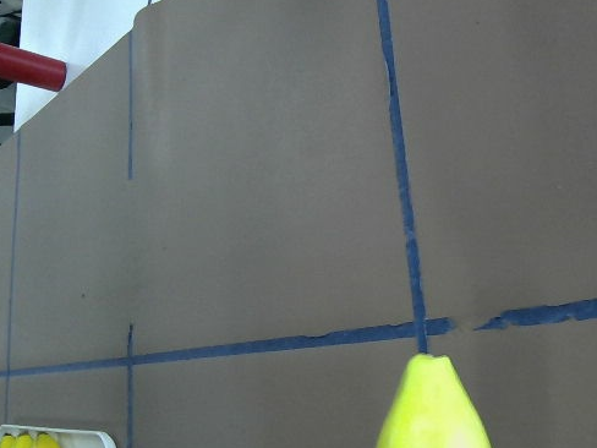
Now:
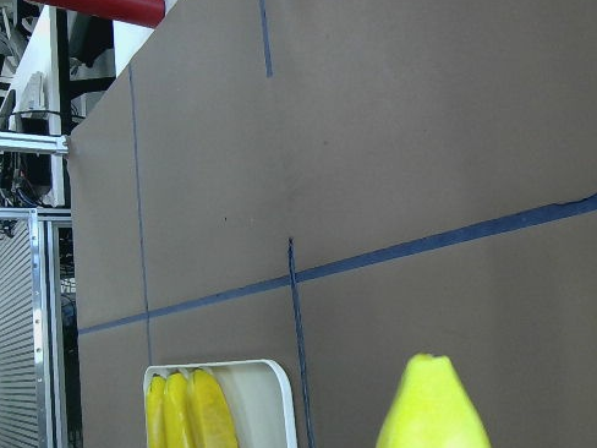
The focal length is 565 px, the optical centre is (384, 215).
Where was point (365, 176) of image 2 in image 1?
[189, 284]
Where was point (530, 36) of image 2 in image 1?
[302, 203]
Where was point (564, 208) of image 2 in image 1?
[310, 340]
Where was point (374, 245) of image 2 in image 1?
[191, 344]
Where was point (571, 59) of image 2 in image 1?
[323, 229]
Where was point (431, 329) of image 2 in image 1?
[222, 422]
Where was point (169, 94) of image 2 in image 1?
[50, 170]
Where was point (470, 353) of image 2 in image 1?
[245, 445]
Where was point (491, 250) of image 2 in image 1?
[265, 363]
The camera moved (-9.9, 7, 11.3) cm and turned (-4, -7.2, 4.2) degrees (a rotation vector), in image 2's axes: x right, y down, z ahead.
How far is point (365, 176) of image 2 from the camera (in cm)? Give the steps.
In image 1: (189, 284)
Lens distortion: small
With the camera's turn undone = (189, 284) rotated by (4, 7.2, -4.2) degrees = (270, 254)
Disparity in x = 270 - 365 = -95 px
Pixels from centre = 270 - 384 = -114 px
Depth = (focal length × move right - pixels from centre × move ahead) / disparity = (565 × (-9.9) - (-114) × 11.3) / (-95) = (-5593.5 - (-1288.2)) / (-95) = -4305.3 / (-95) = 45.3 cm
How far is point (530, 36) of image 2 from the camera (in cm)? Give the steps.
In image 1: (302, 203)
Lens distortion: small
With the camera's turn undone = (302, 203) rotated by (4, 7.2, -4.2) degrees = (371, 167)
Disparity in x = 371 - 530 = -159 px
Pixels from centre = 371 - 384 = -13 px
Depth = (focal length × move right - pixels from centre × move ahead) / disparity = (565 × (-9.9) - (-13) × 11.3) / (-159) = (-5593.5 - (-146.9)) / (-159) = -5446.6 / (-159) = 34.3 cm
